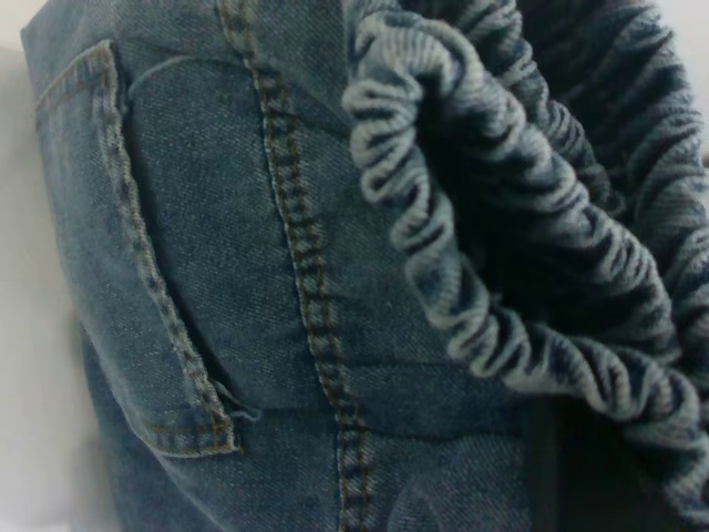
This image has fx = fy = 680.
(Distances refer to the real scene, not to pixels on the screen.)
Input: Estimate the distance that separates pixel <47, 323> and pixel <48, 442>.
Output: 52 millimeters
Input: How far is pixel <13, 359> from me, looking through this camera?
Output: 287 millimeters
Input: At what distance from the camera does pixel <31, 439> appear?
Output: 290 millimeters
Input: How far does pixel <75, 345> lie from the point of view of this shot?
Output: 308 millimeters
